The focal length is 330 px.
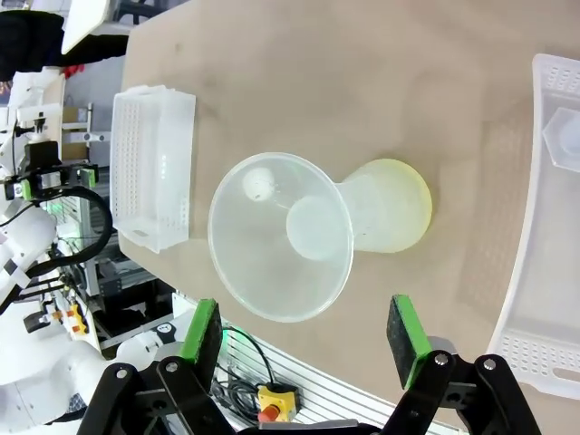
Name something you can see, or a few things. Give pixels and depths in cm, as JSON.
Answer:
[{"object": "funnel", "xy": [282, 236], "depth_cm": 23.8}, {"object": "liquid", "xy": [402, 217], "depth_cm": 29.8}]

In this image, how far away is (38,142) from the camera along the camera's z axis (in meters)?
0.376

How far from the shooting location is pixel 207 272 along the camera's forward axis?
583 mm

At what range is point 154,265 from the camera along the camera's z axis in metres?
0.701

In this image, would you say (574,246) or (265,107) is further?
(265,107)

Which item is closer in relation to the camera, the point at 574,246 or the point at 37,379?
the point at 574,246

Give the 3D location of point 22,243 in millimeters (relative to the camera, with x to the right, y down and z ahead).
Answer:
(-493, 38, 452)

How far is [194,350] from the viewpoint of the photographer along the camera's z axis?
0.334 feet

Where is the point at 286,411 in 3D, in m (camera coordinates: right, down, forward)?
(-0.012, 0.421, 0.645)

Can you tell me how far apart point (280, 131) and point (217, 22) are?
0.252 metres

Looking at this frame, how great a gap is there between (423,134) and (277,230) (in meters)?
0.208

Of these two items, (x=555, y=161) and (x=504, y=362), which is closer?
(x=504, y=362)

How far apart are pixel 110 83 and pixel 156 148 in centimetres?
265.1

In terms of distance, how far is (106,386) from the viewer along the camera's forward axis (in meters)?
0.079

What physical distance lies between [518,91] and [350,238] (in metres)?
0.266

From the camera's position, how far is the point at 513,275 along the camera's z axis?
23.1 cm

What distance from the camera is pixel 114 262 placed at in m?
1.854

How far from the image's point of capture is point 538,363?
0.779 feet
